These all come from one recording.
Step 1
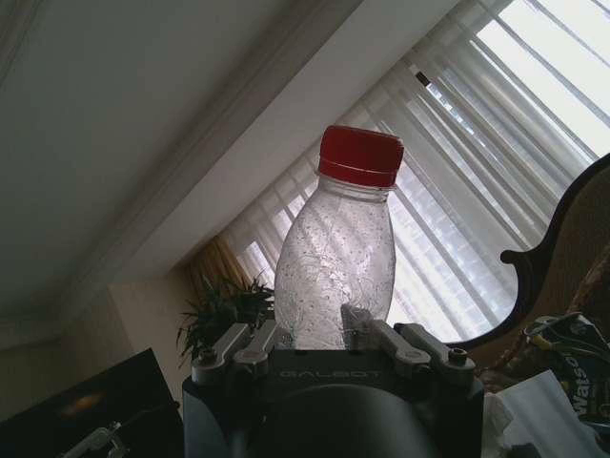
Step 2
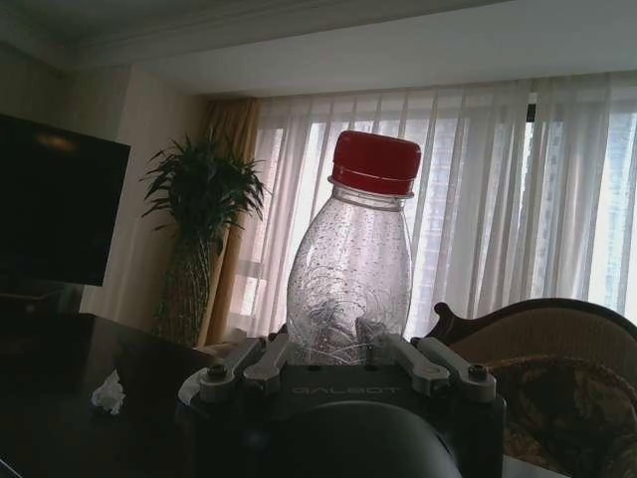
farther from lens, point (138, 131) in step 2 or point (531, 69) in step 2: Point (138, 131) in step 2
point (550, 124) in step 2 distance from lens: 7 ft
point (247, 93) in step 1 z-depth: 7 ft
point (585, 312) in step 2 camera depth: 5 ft
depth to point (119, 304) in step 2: 9 ft
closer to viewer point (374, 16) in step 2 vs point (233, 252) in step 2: Point (374, 16) in step 2
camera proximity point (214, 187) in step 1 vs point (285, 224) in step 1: Point (214, 187) in step 1
